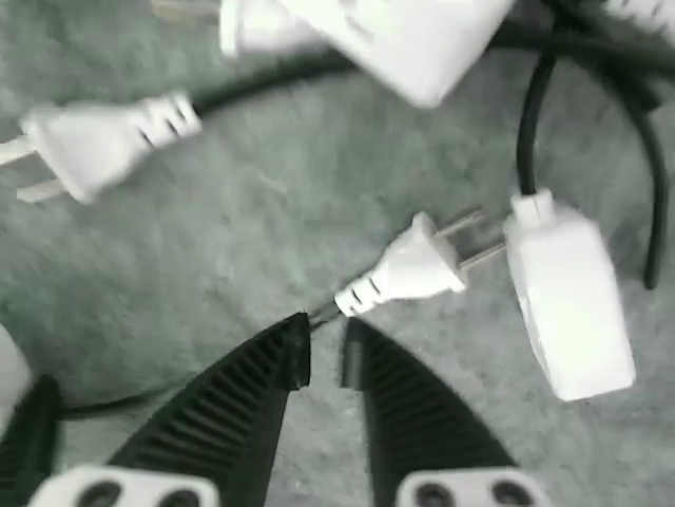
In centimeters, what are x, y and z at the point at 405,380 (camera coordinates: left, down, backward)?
(-1.6, 2.8, -10.4)

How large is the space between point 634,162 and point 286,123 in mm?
96

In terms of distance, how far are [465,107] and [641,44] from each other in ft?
0.140

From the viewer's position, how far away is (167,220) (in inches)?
5.54

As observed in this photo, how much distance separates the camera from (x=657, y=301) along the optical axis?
0.158 meters

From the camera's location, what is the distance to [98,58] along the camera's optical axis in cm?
12.0

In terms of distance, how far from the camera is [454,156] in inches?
5.08

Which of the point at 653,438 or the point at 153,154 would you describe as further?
the point at 653,438

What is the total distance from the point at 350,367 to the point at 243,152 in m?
0.063

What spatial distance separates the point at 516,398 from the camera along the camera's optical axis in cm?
18.0

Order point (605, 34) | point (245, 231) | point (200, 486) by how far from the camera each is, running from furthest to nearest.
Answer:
point (245, 231) > point (605, 34) > point (200, 486)

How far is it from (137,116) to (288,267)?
59 millimetres

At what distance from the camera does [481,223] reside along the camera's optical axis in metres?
0.140

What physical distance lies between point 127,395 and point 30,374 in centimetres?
3.5

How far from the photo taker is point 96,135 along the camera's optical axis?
0.411ft

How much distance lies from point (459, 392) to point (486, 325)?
0.033m

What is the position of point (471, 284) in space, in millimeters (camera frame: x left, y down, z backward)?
(-45, 12, -156)

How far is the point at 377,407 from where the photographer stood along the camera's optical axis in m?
0.098

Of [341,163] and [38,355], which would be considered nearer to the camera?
[341,163]

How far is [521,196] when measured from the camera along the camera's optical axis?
5.28 inches

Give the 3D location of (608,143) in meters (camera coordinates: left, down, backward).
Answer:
(-0.074, -0.028, -0.129)

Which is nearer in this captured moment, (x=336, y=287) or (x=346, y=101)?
(x=346, y=101)

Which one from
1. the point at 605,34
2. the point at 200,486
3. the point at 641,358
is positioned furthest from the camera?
the point at 641,358
